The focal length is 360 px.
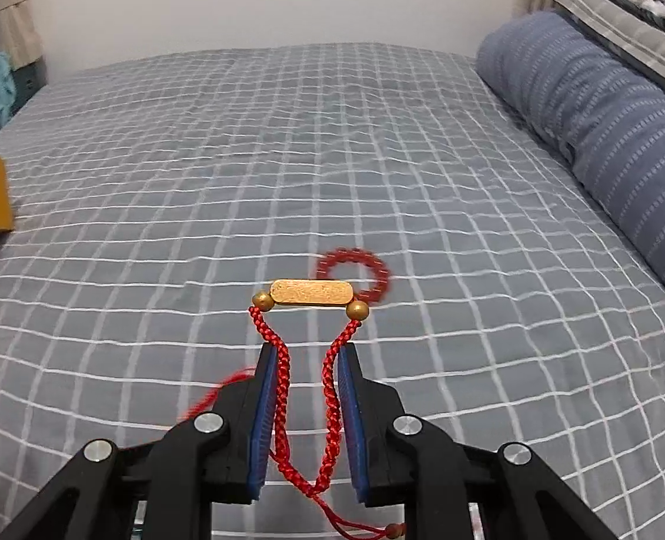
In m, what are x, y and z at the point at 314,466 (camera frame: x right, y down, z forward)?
(-0.010, 0.131, 0.216)

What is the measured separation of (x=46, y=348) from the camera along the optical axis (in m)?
0.255

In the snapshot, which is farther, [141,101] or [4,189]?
[141,101]

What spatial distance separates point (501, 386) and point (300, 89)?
75.2 cm

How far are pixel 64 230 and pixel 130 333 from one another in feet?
0.786

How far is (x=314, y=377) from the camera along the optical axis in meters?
0.264

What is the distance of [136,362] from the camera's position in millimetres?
258

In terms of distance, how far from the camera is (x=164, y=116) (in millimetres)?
688

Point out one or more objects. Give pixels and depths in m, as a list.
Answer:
- gold bar (310, 292): 0.127 m

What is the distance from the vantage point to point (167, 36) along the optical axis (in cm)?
89.4

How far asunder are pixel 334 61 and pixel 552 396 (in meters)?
0.909

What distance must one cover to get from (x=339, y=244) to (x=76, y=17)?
1.263 meters

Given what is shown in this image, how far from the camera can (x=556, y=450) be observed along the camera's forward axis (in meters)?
0.216

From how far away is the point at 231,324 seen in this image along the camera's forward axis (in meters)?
0.297

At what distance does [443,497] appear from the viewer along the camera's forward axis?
0.176 ft

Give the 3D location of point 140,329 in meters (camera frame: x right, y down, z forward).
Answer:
(-0.168, 0.053, 0.284)

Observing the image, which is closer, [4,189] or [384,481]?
[384,481]

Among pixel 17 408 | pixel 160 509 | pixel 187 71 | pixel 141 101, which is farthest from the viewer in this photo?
pixel 187 71
